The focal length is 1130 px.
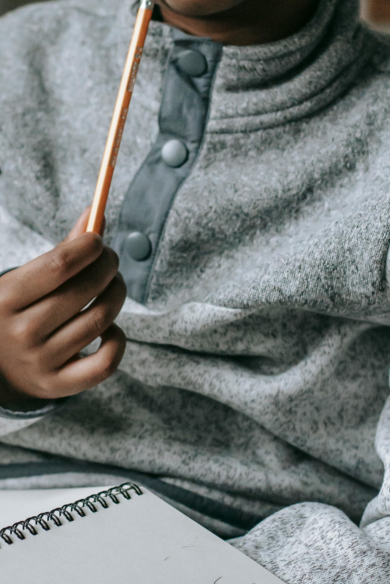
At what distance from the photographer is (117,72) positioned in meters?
0.76

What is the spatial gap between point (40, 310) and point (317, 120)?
222 millimetres

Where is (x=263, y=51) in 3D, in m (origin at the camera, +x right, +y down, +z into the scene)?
(0.04, -0.15, 0.68)

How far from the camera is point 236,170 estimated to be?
0.70m

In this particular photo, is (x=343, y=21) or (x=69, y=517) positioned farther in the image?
(x=343, y=21)

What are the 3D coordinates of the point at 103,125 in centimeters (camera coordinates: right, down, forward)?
(-6, -11, 74)

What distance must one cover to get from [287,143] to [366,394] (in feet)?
0.54

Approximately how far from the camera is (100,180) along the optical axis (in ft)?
1.94

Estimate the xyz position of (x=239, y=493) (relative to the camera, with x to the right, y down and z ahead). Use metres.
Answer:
(0.03, 0.12, 0.72)

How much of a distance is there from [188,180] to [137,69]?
8cm

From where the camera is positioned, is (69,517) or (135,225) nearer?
(69,517)

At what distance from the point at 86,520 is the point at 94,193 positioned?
227 millimetres

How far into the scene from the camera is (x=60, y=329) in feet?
2.00

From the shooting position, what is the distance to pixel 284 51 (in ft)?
2.25

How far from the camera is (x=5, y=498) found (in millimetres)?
682

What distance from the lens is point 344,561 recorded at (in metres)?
0.58

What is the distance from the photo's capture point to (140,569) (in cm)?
54

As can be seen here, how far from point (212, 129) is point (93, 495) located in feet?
0.79

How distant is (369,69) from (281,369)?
20 centimetres

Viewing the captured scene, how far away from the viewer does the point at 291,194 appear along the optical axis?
69 cm

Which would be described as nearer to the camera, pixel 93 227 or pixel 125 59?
pixel 93 227
